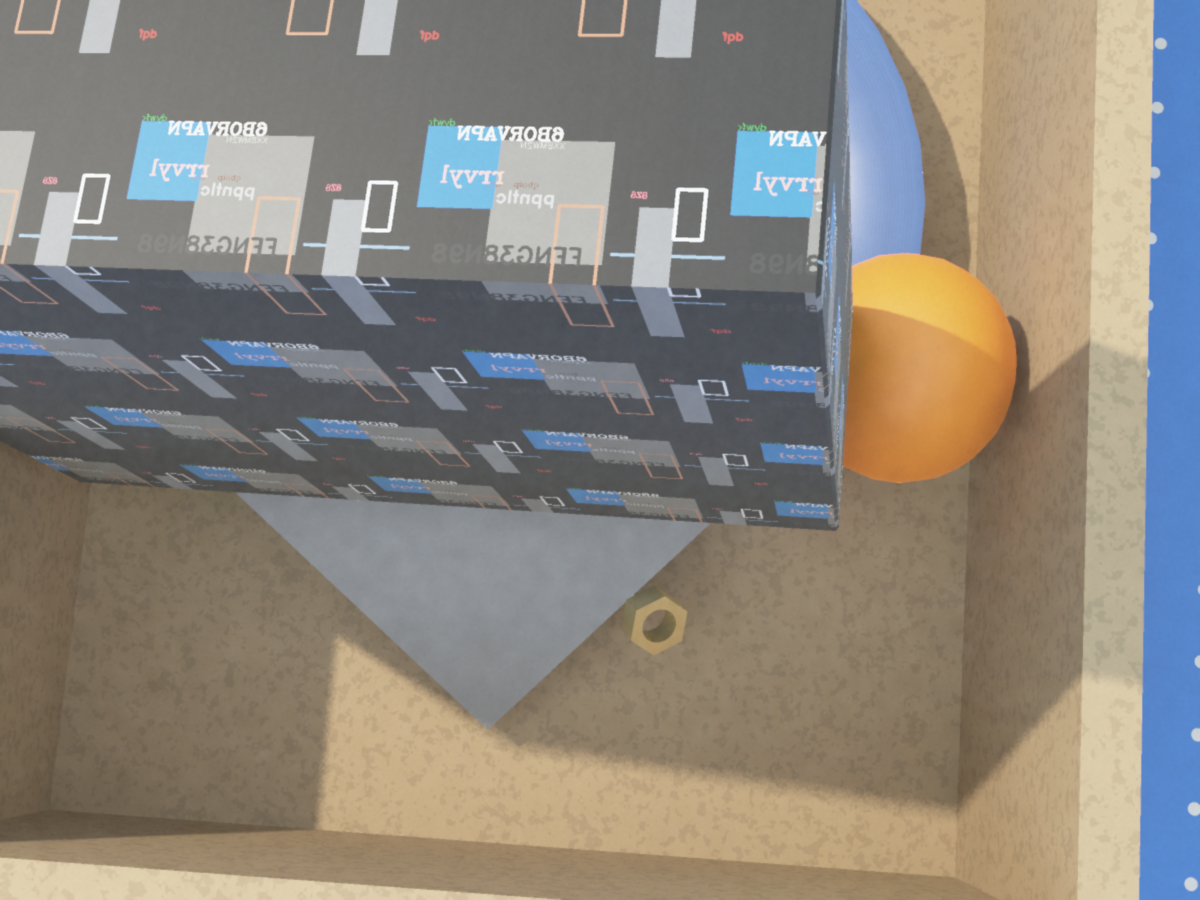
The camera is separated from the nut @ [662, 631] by 44.6 cm.
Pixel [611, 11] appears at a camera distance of 25.2 cm.
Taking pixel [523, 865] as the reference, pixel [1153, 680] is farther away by 6.5 cm.
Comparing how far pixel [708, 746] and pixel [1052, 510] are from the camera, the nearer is pixel [1052, 510].
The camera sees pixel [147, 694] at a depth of 46.5 cm.
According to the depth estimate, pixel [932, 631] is 46.9 cm from the camera.
